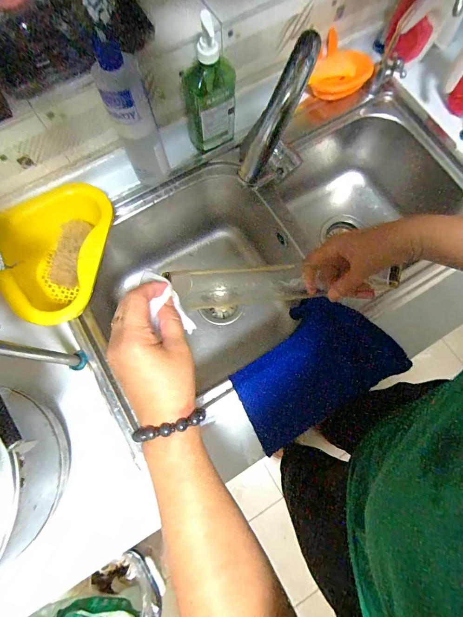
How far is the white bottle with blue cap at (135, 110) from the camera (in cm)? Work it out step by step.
Edges: (104, 40), (153, 185)
Physical size ≈ 23.2 cm
Apparent size = √((153 − 104)² + (185 − 40)²) = 153 px
Focal length ≈ 320 px
Distance from the camera = focal length × physical size / apparent size = 320 × 23.2 / 153 = 48.5 cm
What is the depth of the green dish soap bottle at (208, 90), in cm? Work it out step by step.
Edges: (206, 9), (206, 153)
Physical size ≈ 23.5 cm
Apparent size = 153 − 9 = 144 px
Distance from the camera = focal length × physical size / apparent size = 320 × 23.5 / 144 = 52.2 cm
